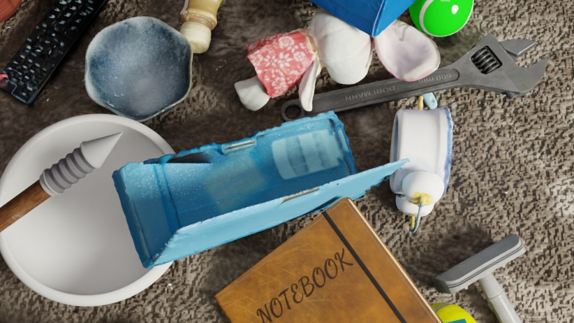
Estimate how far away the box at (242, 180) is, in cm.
55.0
